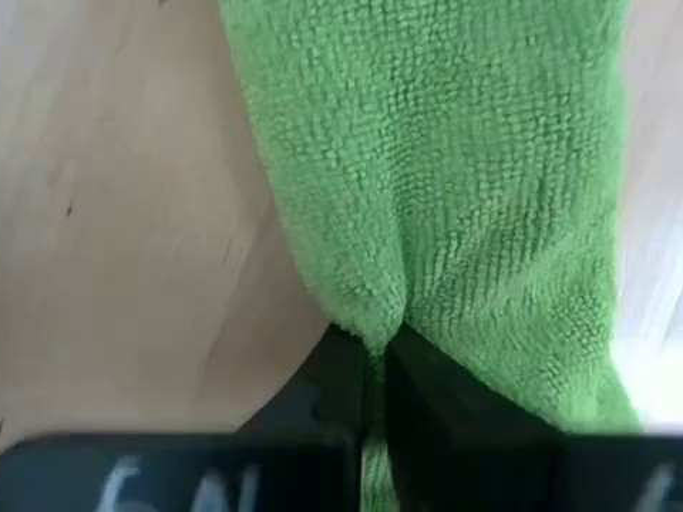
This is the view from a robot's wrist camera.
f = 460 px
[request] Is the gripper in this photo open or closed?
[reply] The gripper is closed, with its fingers pinching something between them.
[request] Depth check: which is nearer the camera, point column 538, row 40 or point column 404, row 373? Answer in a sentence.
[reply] Of point column 404, row 373 and point column 538, row 40, the one nearer the lens is point column 404, row 373.
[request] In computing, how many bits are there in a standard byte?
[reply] A standard byte has eight bits.
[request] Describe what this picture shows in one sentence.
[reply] A dark gripper pinches a green towel above a pale, wood-like surface with a few dark marks on it.
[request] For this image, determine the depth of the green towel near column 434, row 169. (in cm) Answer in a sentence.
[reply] In camera coordinates, the green towel near column 434, row 169 has a depth of 10.4cm.
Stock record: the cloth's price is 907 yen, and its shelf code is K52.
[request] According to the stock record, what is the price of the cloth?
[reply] The cloth's price is 907 yen.
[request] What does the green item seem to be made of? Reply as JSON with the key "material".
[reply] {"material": "terry-like fabric"}
